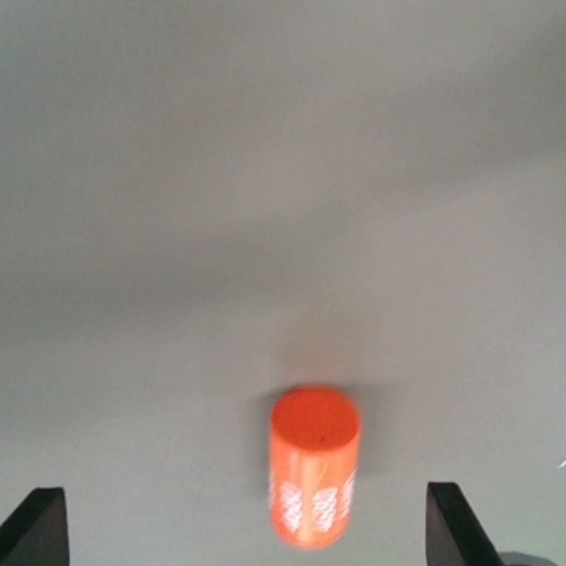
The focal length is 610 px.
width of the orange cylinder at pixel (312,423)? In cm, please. about 4.3 cm
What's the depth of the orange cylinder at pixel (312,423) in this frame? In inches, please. about 11.9 in
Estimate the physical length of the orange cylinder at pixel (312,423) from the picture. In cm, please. about 8.9 cm
